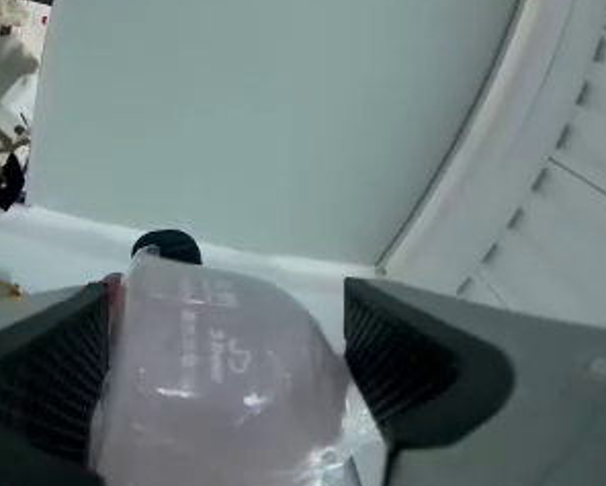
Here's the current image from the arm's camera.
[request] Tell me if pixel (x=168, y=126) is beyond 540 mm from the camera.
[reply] yes
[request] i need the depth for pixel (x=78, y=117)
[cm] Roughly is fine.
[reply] 89
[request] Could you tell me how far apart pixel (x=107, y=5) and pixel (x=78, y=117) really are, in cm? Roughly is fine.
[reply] 44
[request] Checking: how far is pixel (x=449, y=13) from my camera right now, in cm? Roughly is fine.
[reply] 102
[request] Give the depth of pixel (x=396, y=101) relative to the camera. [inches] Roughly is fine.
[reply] 48
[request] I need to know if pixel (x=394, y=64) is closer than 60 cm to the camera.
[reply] no
